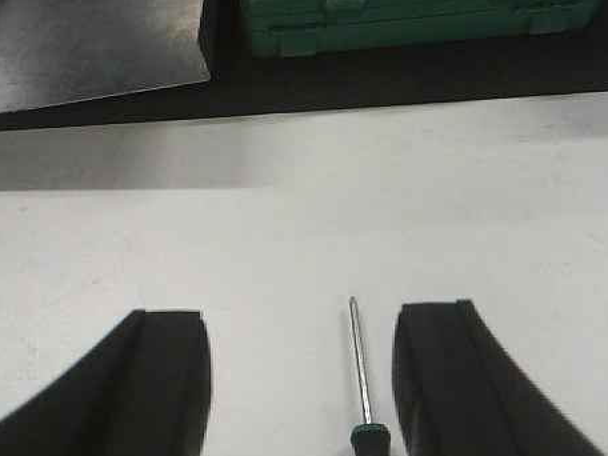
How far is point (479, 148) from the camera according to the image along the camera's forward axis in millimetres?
613

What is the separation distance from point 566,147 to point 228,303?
34.2 cm

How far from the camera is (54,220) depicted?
576 mm

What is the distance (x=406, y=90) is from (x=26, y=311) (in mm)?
400

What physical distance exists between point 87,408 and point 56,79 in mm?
559

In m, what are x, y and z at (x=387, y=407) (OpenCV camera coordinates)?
(0.056, 0.120, 0.456)

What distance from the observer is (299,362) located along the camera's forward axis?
482mm

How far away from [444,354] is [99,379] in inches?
1.89

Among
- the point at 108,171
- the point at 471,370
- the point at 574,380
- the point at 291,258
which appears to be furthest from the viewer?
the point at 108,171

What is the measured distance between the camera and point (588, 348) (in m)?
0.48

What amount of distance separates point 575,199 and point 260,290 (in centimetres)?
28.1

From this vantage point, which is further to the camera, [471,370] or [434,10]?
[434,10]

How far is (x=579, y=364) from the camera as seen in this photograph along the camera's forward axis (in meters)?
0.47

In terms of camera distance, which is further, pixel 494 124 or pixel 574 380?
pixel 494 124

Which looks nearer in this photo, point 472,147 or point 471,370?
point 471,370

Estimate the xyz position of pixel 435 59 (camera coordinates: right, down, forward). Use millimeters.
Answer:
(131, -169, 651)

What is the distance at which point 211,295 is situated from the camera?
1.708ft

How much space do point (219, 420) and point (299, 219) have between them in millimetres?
184

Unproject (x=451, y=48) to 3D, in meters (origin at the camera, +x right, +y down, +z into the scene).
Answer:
(0.148, -0.181, 0.655)

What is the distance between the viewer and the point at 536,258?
532 millimetres

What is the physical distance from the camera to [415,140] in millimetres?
623

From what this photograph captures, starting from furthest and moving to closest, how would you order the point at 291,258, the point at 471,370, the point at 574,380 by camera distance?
the point at 291,258, the point at 574,380, the point at 471,370

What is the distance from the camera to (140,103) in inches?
25.79
